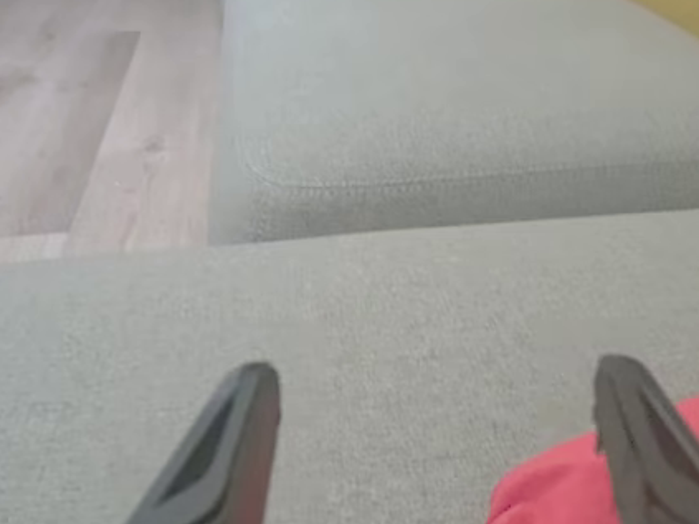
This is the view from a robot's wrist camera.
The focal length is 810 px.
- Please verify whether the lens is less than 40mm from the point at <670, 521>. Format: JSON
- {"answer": false}
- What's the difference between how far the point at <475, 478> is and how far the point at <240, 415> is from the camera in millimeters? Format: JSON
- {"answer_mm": 192}
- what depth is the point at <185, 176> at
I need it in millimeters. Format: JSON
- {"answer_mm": 1485}
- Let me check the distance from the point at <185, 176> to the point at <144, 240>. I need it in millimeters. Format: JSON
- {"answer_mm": 247}
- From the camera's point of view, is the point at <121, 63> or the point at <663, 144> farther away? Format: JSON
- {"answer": "point at <121, 63>"}
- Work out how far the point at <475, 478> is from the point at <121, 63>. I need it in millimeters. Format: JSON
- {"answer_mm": 1993}
